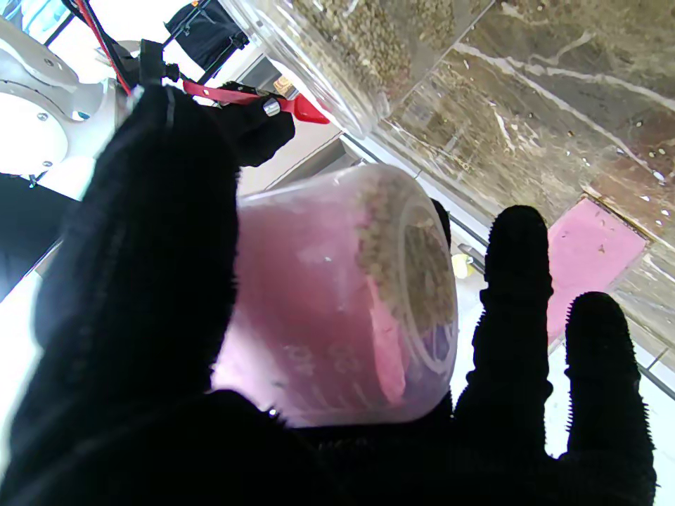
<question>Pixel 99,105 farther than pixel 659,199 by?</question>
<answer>19.6 cm behind.</answer>
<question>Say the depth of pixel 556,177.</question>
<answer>About 26.0 cm from the camera.</answer>
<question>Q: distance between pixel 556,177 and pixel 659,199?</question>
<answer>I get 8.1 cm.</answer>
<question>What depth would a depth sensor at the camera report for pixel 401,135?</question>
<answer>It's about 50.5 cm away.</answer>
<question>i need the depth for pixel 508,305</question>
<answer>Roughly 11.1 cm from the viewpoint.</answer>
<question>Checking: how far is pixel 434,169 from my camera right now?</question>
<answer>The depth is 52.0 cm.</answer>
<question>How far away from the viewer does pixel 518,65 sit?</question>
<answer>About 19.4 cm from the camera.</answer>
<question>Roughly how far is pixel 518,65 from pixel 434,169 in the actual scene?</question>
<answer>Best guess: 32.8 cm.</answer>
